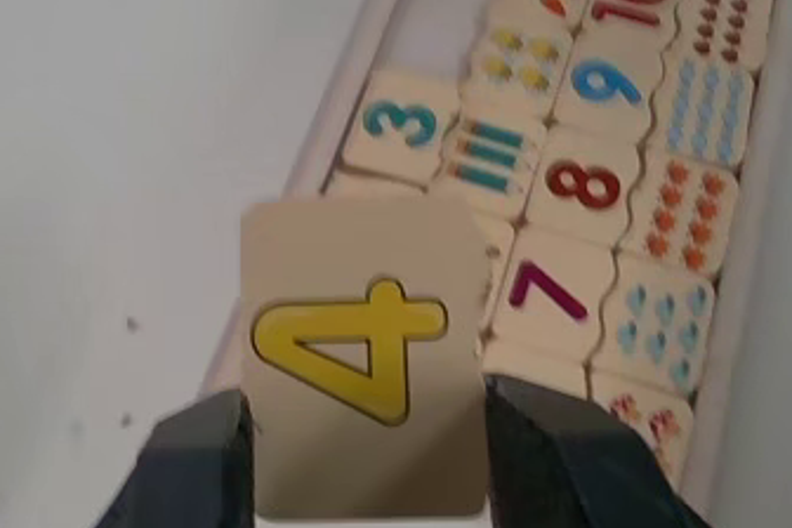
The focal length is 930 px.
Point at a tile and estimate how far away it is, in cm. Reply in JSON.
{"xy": [658, 309], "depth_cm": 24.9}
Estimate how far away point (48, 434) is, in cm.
24.3
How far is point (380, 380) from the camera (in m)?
0.099
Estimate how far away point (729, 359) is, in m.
0.247
